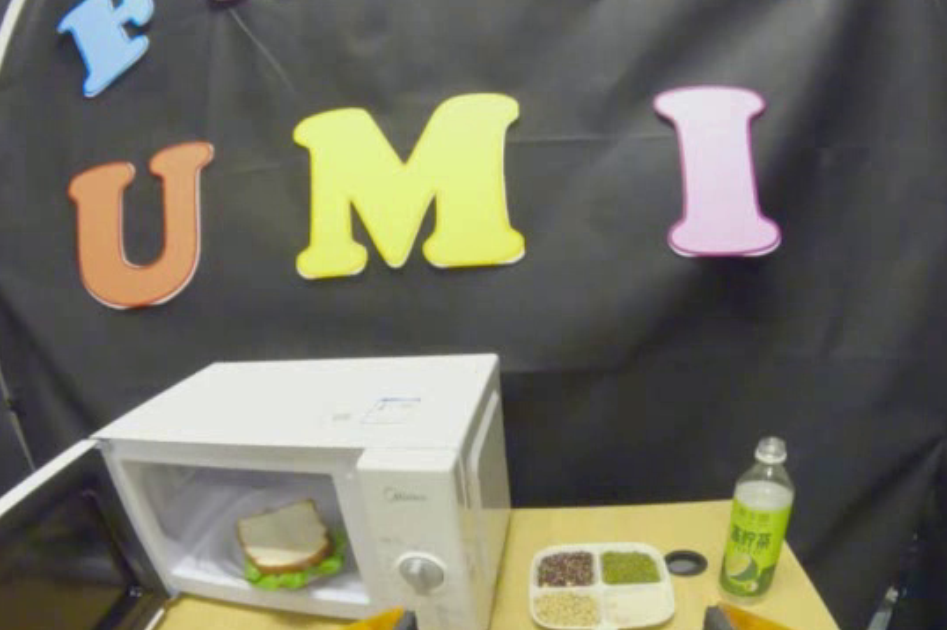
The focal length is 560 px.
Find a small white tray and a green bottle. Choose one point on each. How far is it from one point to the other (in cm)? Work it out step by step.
Small white tray: at (639, 604), depth: about 56.2 cm
Green bottle: at (764, 486), depth: about 51.4 cm
Gap in the image plane: about 18.9 cm
Depth gap = 56.2 - 51.4 = 4.8 cm
Total distance = sqrt(gap in the image plane^2 + depth gap^2) = sqrt(18.9^2 + 4.8^2) = 19.5 cm
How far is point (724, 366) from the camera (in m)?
0.84
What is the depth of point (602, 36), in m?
0.69
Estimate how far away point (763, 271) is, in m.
0.78
